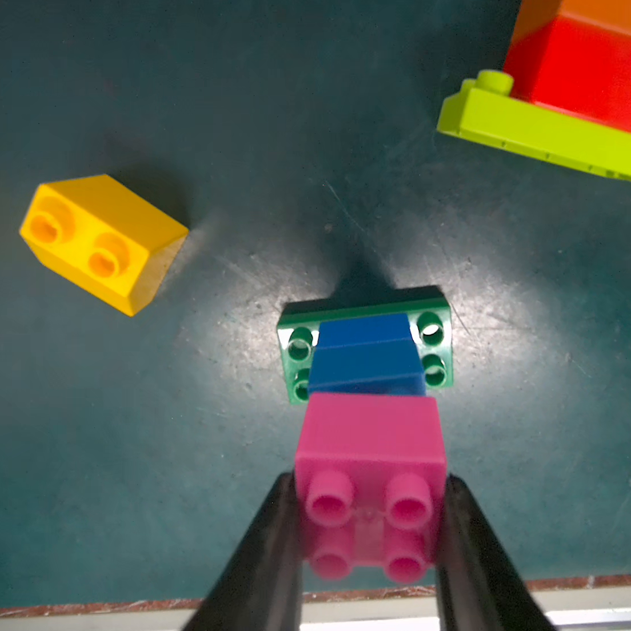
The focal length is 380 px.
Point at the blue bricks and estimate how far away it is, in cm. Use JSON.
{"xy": [367, 359], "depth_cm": 10.9}
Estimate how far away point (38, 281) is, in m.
0.138
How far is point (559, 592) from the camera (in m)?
0.197
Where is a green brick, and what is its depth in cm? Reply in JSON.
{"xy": [442, 331], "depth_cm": 13.7}
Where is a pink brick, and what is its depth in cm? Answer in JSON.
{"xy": [370, 442], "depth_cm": 8.2}
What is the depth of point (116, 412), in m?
0.155
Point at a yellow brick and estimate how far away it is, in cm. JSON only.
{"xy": [102, 239], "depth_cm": 10.8}
